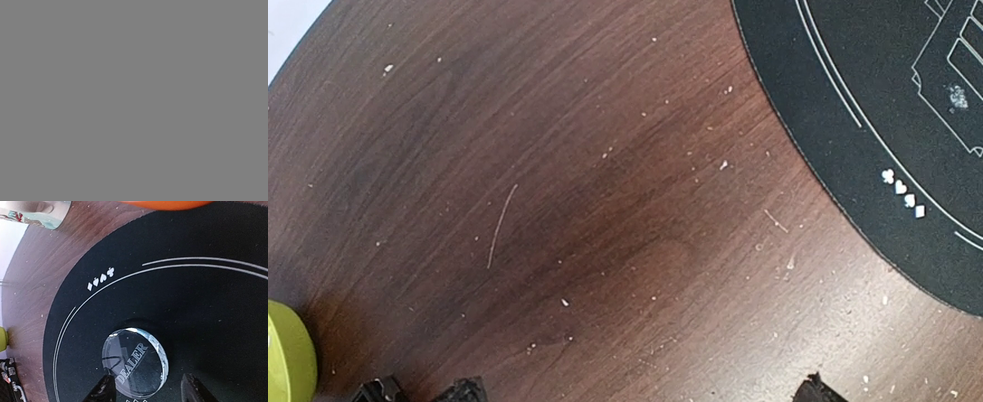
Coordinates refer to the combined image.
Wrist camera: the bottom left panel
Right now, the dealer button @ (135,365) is 2.9 centimetres from the gripper tips.
